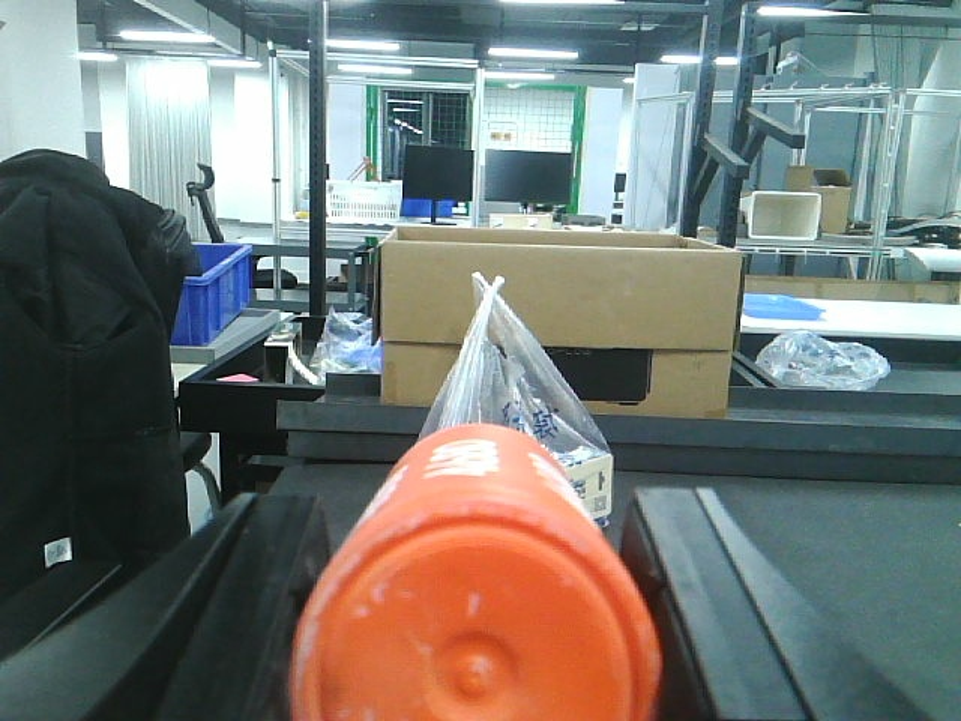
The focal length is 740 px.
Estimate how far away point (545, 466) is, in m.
0.116
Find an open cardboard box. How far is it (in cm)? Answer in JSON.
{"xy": [556, 308], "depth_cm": 91.4}
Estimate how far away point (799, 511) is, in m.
0.857
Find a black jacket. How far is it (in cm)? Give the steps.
Pixel: (75, 376)
Endpoints: (99, 168), (99, 573)
Size in the image = 573 − 168 = 405 px
Real size ≈ 54.8 cm
Depth = focal length × real size / size in the image = 740 × 54.8 / 405 = 100.1 cm
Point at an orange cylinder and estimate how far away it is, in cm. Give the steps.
Pixel: (478, 601)
Endpoints: (325, 573), (626, 573)
Size in the image = 626 − 325 = 301 px
Real size ≈ 3.4 cm
Depth = focal length × real size / size in the image = 740 × 3.4 / 301 = 8.4 cm
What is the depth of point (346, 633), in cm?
8.1
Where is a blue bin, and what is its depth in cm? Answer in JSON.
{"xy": [210, 290], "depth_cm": 144.1}
